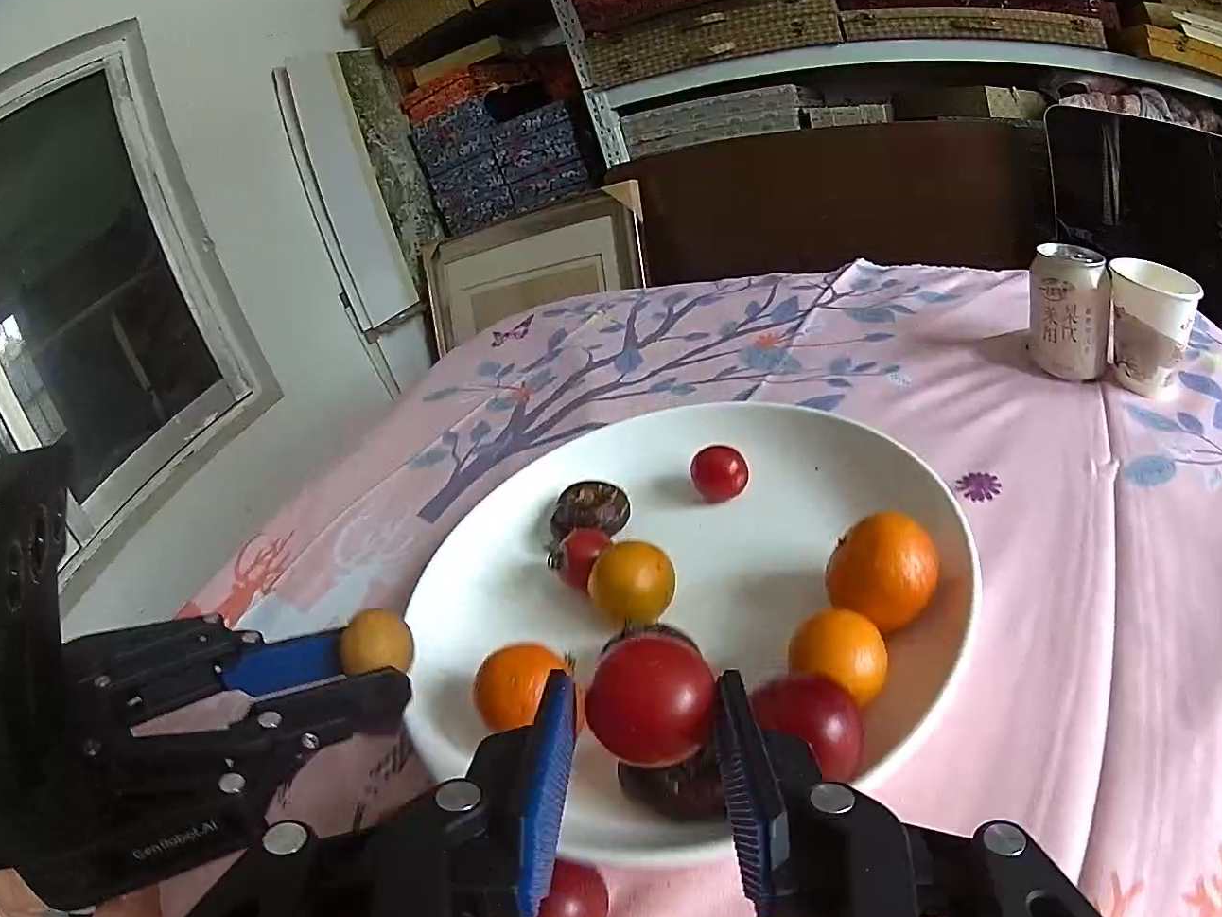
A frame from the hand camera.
> To spot the orange @ (884, 564) near the beginning of an edge-to-edge sweep of the photo, should the sweep begin at the left or right edge?
right
> If this shot were printed on clear film and looked at from the front, would the orange @ (884, 564) appear on the right or left of the red tomato @ (653, 688)?
right
> If a sonar at the camera pinged, whose echo would come back last, the red tomato @ (653, 688) or the orange @ (884, 564)?
the orange
